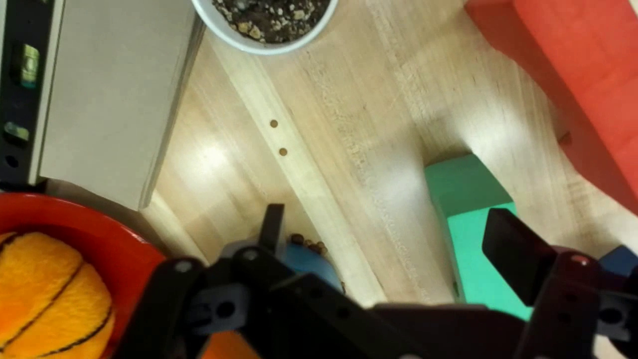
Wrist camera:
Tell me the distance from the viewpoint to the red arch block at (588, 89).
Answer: About 0.170 m
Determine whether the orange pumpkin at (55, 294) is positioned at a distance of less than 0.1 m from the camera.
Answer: No
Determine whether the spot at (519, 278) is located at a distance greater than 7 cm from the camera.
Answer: Yes
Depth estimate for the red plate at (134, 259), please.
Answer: About 0.329 m
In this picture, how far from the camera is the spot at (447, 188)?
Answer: About 0.235 m
